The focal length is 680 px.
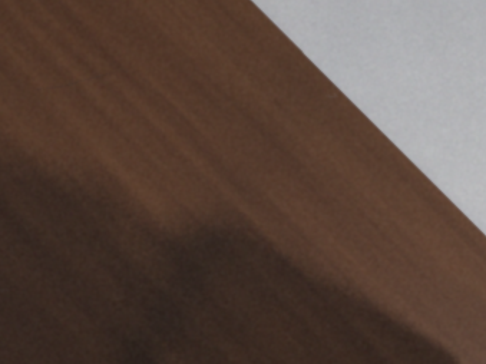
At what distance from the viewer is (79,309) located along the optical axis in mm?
146

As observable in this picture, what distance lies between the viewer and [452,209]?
157 millimetres

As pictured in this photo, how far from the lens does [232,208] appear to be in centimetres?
15.4

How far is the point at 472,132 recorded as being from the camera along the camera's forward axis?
16.3 centimetres

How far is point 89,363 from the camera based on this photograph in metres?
0.144

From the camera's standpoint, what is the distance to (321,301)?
5.92 inches

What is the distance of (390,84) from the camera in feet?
0.537

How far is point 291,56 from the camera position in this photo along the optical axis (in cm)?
16.3

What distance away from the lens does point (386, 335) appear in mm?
150
